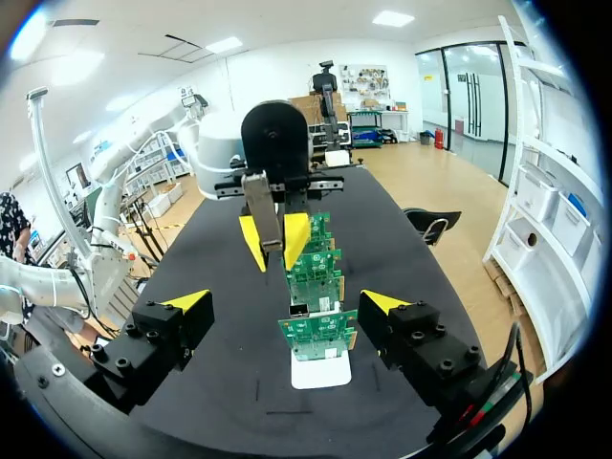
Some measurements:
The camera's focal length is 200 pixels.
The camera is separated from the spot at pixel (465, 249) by 44.9 in.
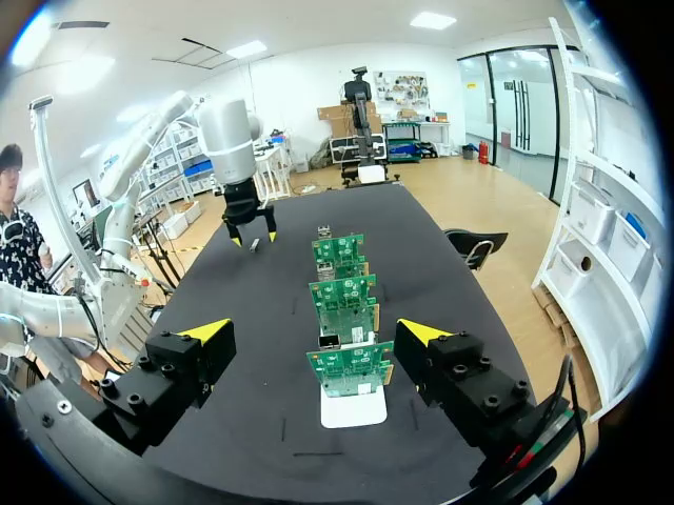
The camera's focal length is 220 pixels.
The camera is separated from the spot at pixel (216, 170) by 16.3 in.
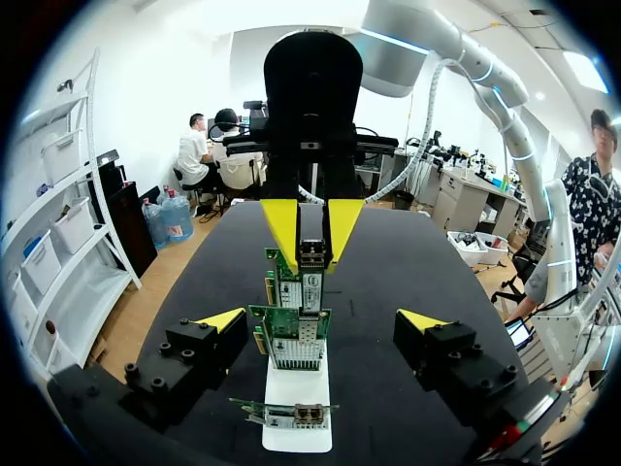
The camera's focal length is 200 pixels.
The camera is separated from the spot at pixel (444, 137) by 93.4 in.
